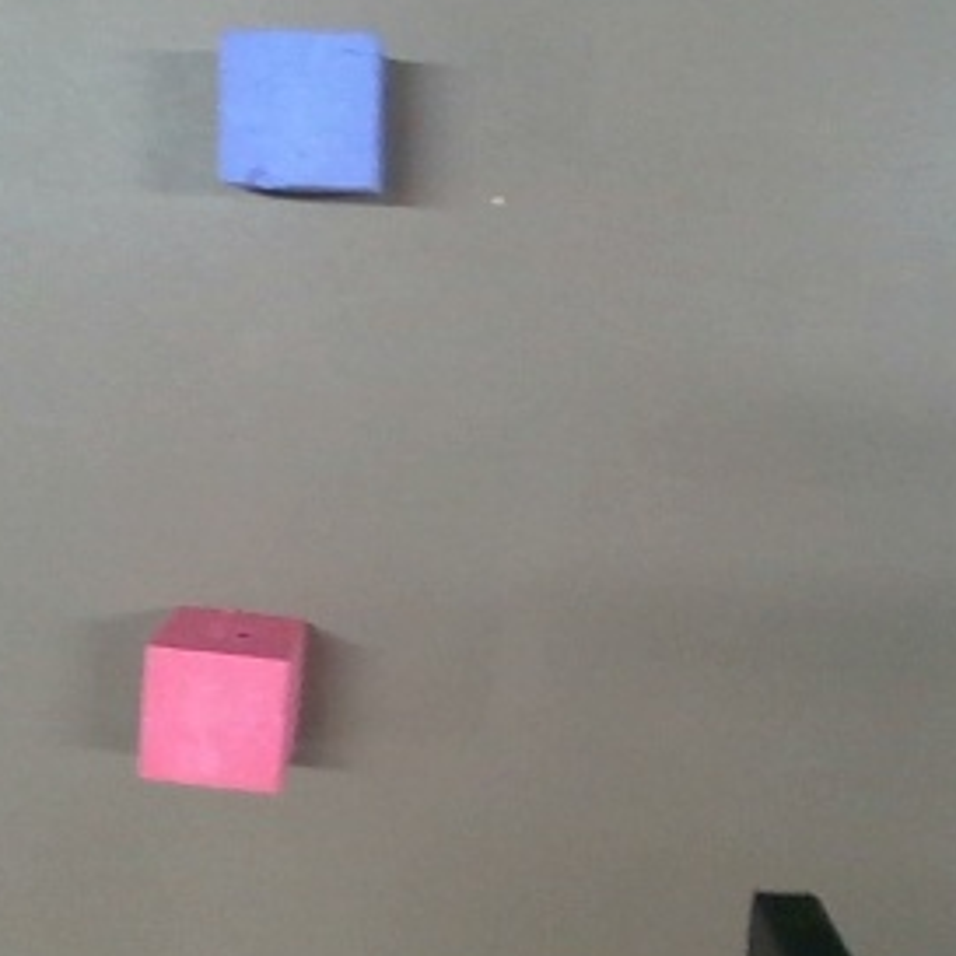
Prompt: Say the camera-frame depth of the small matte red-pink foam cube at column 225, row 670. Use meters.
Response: 0.564 m.

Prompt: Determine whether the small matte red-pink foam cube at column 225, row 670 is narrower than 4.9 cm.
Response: No.

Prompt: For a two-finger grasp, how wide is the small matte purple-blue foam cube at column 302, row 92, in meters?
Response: 0.062 m.

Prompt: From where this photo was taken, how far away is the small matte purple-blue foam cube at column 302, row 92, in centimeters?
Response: 52.3 cm.

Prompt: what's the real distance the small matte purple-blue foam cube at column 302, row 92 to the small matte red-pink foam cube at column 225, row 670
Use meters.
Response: 0.235 m.

